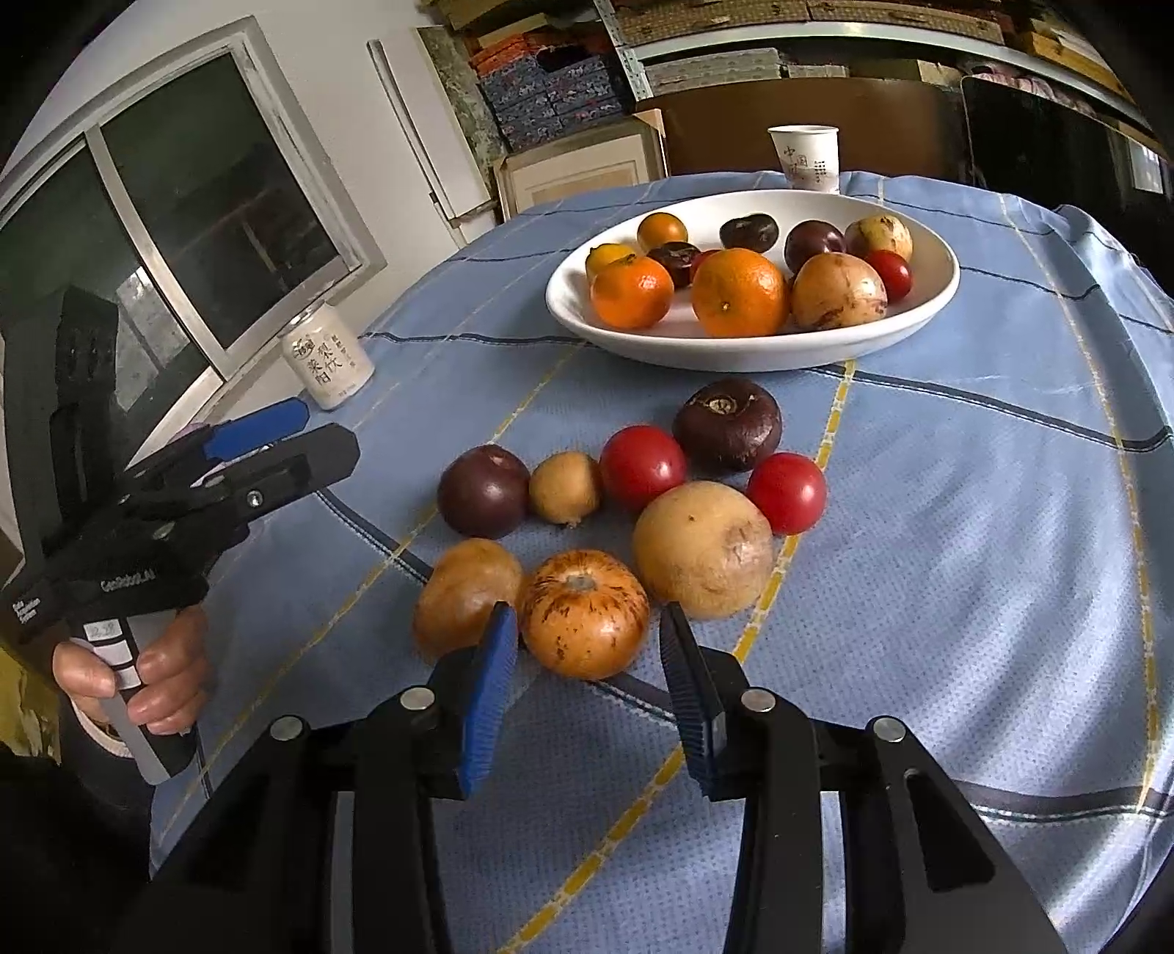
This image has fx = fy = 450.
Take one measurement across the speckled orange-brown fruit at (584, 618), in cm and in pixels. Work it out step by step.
Real span ≈ 3.7 cm
Opposite edges: (584, 550), (584, 680)
Span in pixels = 680 - 550 = 130 px
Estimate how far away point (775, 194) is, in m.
0.283
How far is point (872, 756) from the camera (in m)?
0.057
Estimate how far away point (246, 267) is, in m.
0.921
